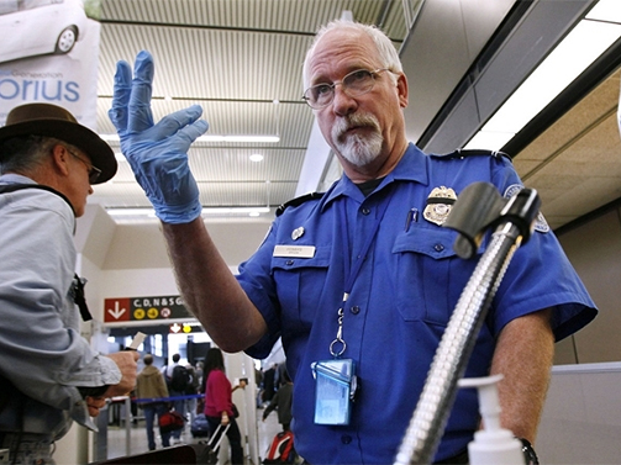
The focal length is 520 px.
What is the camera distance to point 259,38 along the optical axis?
729 centimetres

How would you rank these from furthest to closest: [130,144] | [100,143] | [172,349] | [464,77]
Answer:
1. [172,349]
2. [464,77]
3. [100,143]
4. [130,144]

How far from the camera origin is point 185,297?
47.6 inches

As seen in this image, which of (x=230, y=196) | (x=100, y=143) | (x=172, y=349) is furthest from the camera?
(x=172, y=349)

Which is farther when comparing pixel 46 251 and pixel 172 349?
pixel 172 349

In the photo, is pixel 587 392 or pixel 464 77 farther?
pixel 464 77

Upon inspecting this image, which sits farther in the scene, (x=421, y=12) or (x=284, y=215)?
(x=421, y=12)

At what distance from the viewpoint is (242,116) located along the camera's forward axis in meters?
9.51

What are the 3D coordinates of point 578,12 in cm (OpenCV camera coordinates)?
(124, -102, 239)

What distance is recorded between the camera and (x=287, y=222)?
4.79ft

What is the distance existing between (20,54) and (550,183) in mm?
4564

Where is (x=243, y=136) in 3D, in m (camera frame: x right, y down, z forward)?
(-1.22, -1.77, 9.65)

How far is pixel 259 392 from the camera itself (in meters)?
18.7

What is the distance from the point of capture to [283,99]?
8.96 meters

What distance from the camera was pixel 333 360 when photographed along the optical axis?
110 cm

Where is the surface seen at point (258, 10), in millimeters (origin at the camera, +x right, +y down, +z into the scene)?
(-663, -2854, 6751)

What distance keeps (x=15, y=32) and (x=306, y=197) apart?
1.95m

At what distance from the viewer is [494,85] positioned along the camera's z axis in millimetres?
3185

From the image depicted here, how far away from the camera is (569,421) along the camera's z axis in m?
3.03

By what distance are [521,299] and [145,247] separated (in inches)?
345

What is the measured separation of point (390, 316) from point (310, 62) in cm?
77

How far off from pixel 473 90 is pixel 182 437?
8.90 m

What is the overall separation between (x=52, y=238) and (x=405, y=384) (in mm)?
987
